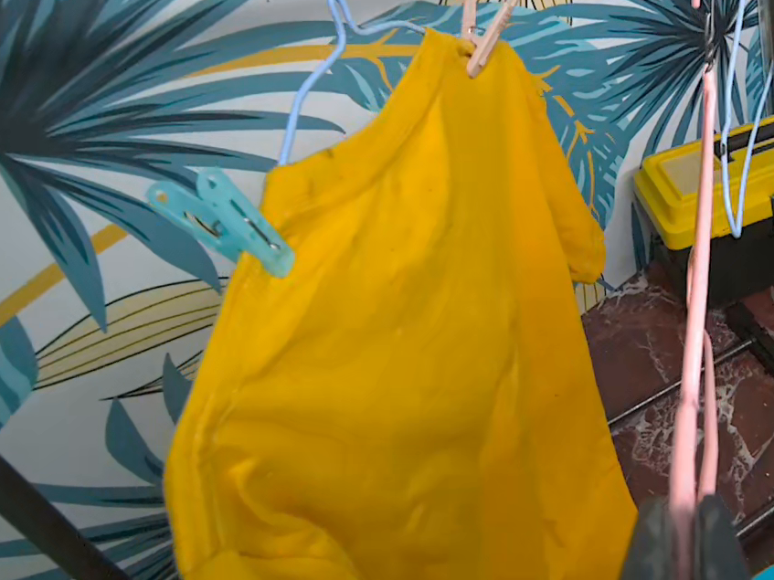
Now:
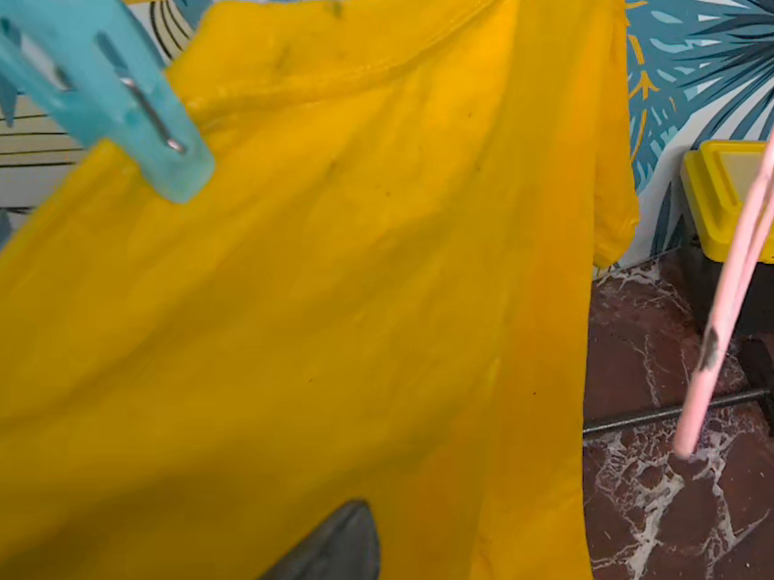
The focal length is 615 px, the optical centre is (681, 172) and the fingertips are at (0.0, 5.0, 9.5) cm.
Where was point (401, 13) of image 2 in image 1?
[367, 142]
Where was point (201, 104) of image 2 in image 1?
[279, 224]
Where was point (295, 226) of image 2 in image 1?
[343, 276]
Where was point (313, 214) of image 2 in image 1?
[352, 268]
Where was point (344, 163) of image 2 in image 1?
[361, 237]
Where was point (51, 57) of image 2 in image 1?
[211, 219]
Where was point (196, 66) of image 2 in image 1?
[271, 205]
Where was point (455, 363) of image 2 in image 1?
[480, 365]
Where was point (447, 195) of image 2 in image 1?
[433, 244]
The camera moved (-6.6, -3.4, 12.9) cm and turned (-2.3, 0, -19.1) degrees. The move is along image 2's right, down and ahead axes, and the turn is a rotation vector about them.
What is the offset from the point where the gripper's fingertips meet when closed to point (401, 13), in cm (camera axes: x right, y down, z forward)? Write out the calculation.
Same point in image 1: (367, 142)
Lens distortion: small, but non-square pixels can throw off triangulation
Depth by eye: about 18.6 cm
Right of the camera: about -8.5 cm
Down from the camera: about -4.5 cm
Offset = (right, down, depth) - fingertips = (-8.5, -4.5, 18.6) - (0.0, 5.0, 9.5) = (-8.5, -9.5, 9.1) cm
Between the fingers? no
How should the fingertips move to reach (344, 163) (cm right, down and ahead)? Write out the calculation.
Same point in image 1: (361, 237)
Lens distortion: small, but non-square pixels can throw off triangulation
Depth by eye: about 17.1 cm
Right of the camera = (x - centre x) * depth / focal length = (344 - 681) * 17.1 / 615 = -9.4 cm
Down from the camera = (y - centre y) * depth / focal length = (163 - 172) * 17.1 / 615 = -0.3 cm
Offset = (right, down, depth) - fingertips = (-9.4, -0.3, 17.1) - (0.0, 5.0, 9.5) = (-9.4, -5.3, 7.6) cm
Between the fingers? no
